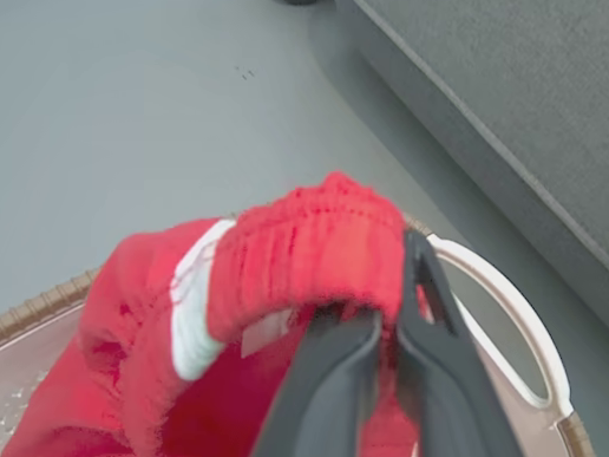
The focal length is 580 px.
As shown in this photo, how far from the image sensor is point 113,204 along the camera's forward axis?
459mm

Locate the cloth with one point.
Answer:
(123,439)

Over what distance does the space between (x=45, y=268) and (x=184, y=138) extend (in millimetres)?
152

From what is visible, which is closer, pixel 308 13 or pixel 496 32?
pixel 496 32

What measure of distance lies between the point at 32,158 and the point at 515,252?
1.323 ft

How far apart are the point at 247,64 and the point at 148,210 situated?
0.184 m

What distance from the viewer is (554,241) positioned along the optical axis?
413mm

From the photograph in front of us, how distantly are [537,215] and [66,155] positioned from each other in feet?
1.198

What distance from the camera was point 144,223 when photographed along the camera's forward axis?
455 millimetres

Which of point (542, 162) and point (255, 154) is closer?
point (542, 162)

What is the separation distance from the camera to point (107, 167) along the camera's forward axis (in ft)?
1.559

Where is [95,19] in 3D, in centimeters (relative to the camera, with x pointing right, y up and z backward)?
(-19.1, 19.3, -55.1)

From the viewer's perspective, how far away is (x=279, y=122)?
530mm

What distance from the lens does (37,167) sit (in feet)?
1.523

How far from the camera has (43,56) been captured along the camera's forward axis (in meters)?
0.518

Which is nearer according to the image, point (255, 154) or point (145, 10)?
point (255, 154)

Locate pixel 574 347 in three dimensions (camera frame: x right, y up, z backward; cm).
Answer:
(22.6, -10.0, -46.3)

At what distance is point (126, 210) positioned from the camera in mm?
458
